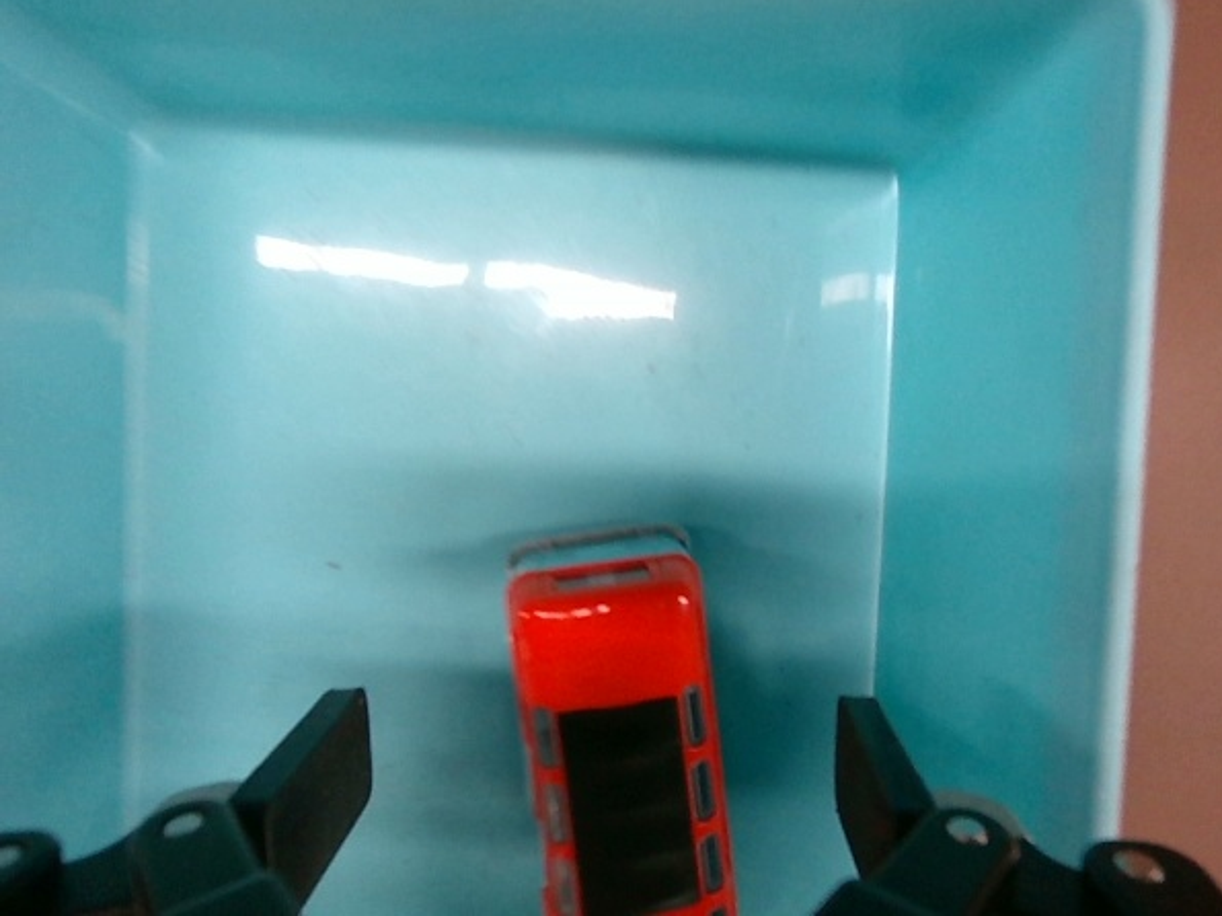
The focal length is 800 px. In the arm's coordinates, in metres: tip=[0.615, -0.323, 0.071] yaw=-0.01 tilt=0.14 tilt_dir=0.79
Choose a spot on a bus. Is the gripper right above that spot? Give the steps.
Bus: at (617, 742)
Spot straight below the gripper: (607, 686)
Offset right in the image ≈ 0.002 m
Offset up in the image ≈ -0.013 m
Image right, in the arm's axes = (cos(yaw), sin(yaw)) = (cos(-0.01), sin(-0.01)) = (1.000, -0.010)
Image up, in the arm's axes = (-sin(yaw), cos(yaw)) = (0.010, 1.000)
Move = offset right · image right + offset up · image up = 0.002 · (1.000, -0.010) + (-0.013) · (0.010, 1.000) = (0.002, -0.013) m
New position = tip + move = (0.615, -0.323) + (0.002, -0.013) = (0.617, -0.336) m
Distance to move = √(0.002² + (-0.013)²) = 0.013 m
Lined up (within 0.02 m)? 0.013 < 0.02, so yes
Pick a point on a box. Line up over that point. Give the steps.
Box: at (1007, 424)
Spot straight below the gripper: (607, 686)
Offset right in the image ≈ 0.088 m
Offset up in the image ≈ 0.059 m
Image right, in the arm's axes = (cos(yaw), sin(yaw)) = (cos(-0.01), sin(-0.01)) = (1.000, -0.010)
Image up, in the arm's axes = (-sin(yaw), cos(yaw)) = (0.010, 1.000)
Move = offset right · image right + offset up · image up = 0.088 · (1.000, -0.010) + 0.059 · (0.010, 1.000) = (0.089, 0.058) m
New position = tip + move = (0.615, -0.323) + (0.089, 0.058) = (0.704, -0.265) m
Distance to move = √(0.089² + 0.058²) = 0.106 m
Lined up before the move (within 0.02 m)? 0.106 ≥ 0.02, so no
